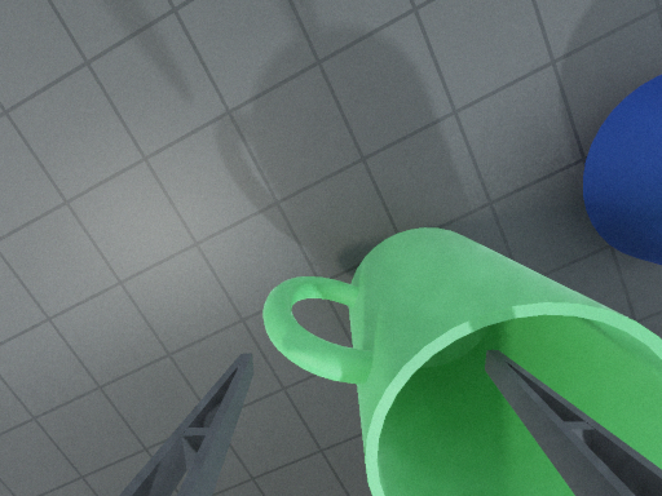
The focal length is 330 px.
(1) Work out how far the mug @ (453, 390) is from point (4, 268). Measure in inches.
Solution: roughly 9.7 in
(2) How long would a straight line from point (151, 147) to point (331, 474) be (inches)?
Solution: roughly 8.6 in
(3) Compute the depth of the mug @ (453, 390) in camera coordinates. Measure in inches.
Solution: roughly 6.4 in
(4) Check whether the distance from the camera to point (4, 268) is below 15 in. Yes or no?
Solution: yes
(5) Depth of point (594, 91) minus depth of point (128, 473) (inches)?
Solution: roughly -2.1 in
